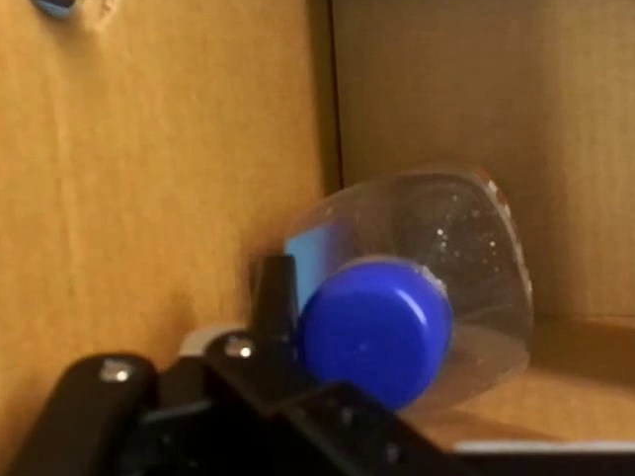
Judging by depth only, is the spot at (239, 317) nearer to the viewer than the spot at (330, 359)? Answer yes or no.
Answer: no
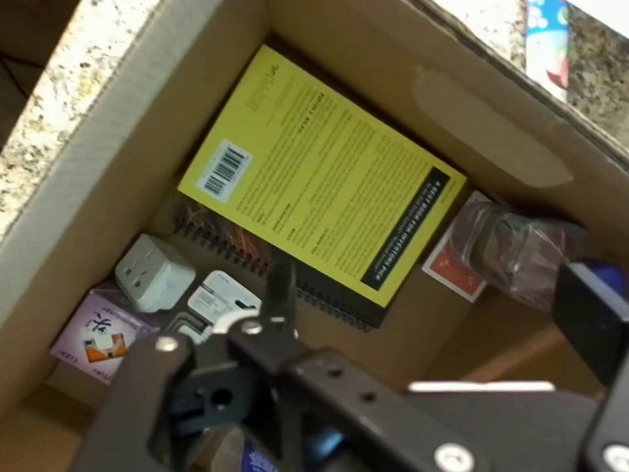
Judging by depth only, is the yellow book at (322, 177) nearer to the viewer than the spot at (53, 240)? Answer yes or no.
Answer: no
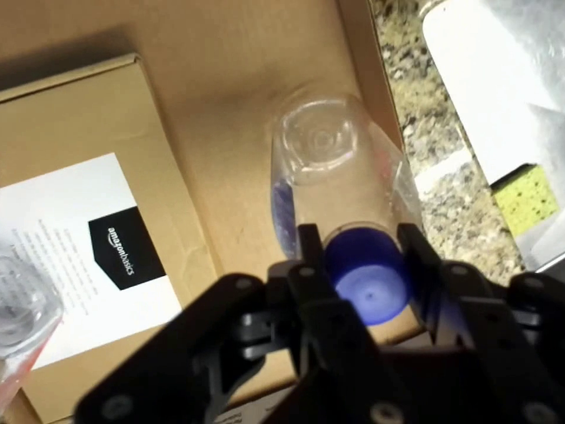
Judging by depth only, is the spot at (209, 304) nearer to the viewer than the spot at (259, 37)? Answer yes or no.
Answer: yes
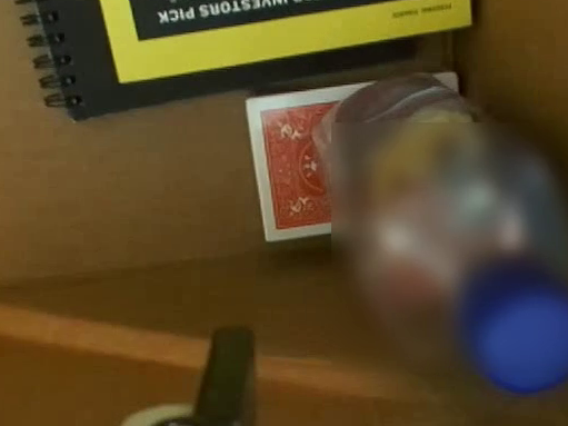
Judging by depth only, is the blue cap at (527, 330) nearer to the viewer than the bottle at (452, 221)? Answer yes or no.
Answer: yes
